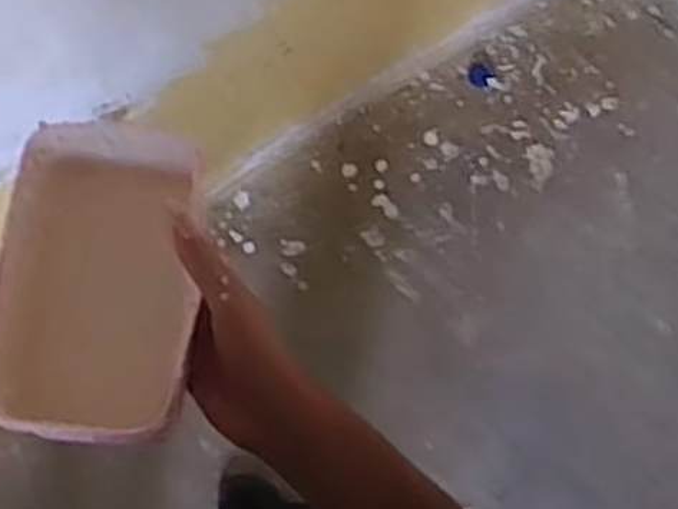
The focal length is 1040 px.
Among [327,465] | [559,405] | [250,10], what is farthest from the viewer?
[559,405]

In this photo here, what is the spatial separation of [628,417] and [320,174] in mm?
607

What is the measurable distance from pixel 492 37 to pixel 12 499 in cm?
104.4

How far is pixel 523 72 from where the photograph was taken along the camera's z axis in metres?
1.727

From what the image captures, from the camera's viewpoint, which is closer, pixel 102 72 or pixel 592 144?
pixel 102 72

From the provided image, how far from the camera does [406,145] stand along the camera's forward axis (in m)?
1.702

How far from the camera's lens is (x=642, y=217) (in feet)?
5.560

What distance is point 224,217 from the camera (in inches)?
64.77

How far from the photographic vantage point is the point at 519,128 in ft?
5.596

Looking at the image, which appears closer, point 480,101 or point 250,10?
point 250,10

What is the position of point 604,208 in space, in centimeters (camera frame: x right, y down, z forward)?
(41.8, -7.3, 169.7)

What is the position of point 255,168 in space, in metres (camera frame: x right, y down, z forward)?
(-0.132, -0.137, 1.648)

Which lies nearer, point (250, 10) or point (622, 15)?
point (250, 10)

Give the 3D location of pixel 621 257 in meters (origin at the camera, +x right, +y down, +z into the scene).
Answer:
(0.443, 0.004, 1.694)

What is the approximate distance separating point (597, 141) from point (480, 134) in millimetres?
189

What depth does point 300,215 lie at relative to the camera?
1660 millimetres

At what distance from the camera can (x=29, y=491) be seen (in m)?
1.479

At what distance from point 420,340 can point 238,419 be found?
1.057 metres

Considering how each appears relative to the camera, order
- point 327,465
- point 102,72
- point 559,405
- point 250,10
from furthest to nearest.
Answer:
point 559,405 → point 250,10 → point 102,72 → point 327,465

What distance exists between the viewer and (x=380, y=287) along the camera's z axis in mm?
1648

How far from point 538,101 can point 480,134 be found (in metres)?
0.107

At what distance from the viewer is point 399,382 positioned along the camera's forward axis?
165.4 cm

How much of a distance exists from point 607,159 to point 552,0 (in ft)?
0.897
